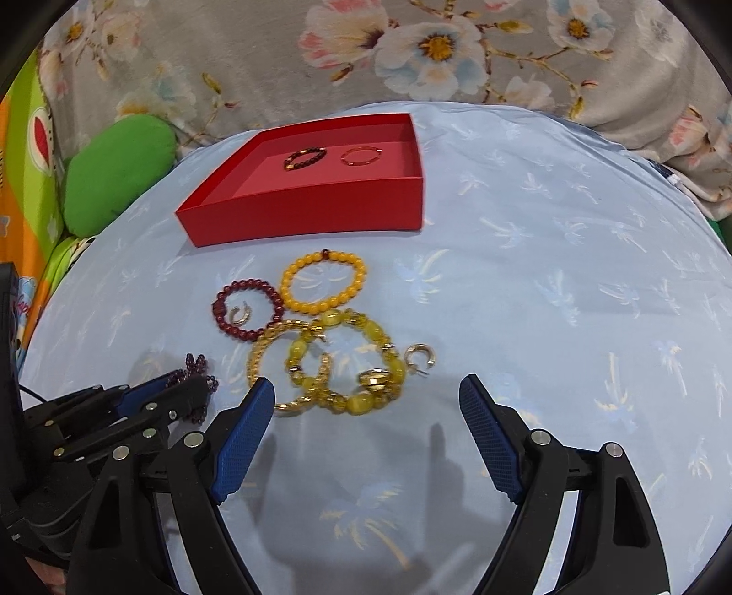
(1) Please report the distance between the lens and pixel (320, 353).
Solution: 176 millimeters
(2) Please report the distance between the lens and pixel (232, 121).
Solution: 506 millimeters
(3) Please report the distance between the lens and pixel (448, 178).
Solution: 290 millimeters
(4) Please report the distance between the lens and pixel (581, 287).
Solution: 181 millimeters
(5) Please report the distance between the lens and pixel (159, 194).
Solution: 388 millimeters
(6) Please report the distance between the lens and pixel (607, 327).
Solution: 156 millimeters
